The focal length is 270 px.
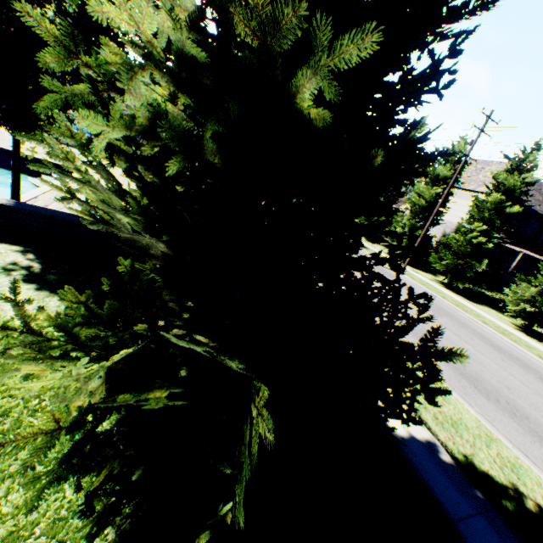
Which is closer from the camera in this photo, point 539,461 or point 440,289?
point 539,461

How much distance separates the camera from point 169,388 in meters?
2.18

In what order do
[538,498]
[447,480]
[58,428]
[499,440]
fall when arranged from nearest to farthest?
[58,428]
[447,480]
[538,498]
[499,440]

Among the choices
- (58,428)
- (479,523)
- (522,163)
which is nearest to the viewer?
(58,428)

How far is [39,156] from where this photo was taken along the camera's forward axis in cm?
1449

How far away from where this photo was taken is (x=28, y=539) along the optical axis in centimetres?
238

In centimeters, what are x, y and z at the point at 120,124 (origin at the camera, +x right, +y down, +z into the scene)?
(-99, -96, 178)

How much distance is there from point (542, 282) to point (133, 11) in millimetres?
21975

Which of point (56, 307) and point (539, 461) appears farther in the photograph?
point (539, 461)

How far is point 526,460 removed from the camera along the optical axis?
5.52m

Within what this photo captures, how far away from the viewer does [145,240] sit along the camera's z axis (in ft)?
7.59

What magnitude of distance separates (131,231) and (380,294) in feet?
6.88

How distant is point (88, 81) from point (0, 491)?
3707 mm

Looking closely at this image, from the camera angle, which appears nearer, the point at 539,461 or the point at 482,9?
the point at 482,9

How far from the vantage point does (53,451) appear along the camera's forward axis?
9.82ft

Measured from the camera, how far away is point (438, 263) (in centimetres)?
2109

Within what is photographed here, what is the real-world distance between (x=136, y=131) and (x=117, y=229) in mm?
771

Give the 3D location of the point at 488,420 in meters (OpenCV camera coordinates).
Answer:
(5.24, 3.60, 6.56)

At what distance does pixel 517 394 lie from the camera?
8391 mm

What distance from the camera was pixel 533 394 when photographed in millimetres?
8781

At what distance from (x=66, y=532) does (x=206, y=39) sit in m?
4.95

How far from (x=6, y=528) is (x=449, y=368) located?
987 cm

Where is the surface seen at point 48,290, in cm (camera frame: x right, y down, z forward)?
(-438, 38, 534)
